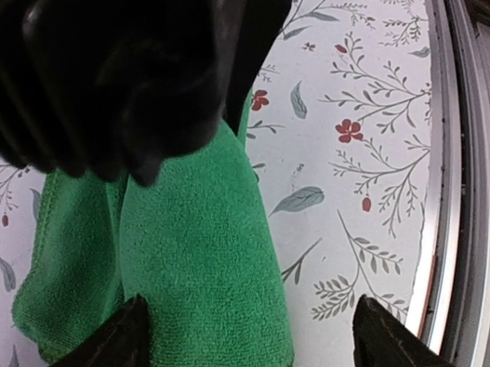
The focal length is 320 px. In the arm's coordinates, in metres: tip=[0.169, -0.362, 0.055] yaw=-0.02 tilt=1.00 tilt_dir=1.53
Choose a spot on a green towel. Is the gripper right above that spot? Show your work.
Green towel: pixel (184, 242)
Spot straight below the gripper: (252, 315)
Error right in the picture ~ -0.022 m
Error up in the picture ~ 0.024 m
Picture right, in the arm's axes = (cos(yaw), sin(yaw)) = (cos(-0.02), sin(-0.02)) = (1.000, -0.020)
Picture up, in the arm's axes = (-sin(yaw), cos(yaw)) = (0.020, 1.000)
Move = error right * picture right + error up * picture up = -0.022 * (1.000, -0.020) + 0.024 * (0.020, 1.000) = (-0.022, 0.024) m
Target = tip + move = (0.169, -0.362) + (-0.022, 0.024) = (0.147, -0.338) m
Length of the move = sqrt((-0.022)**2 + 0.024**2) = 0.033 m
Lined up (within 0.02 m)? 0.033 >= 0.02, so no
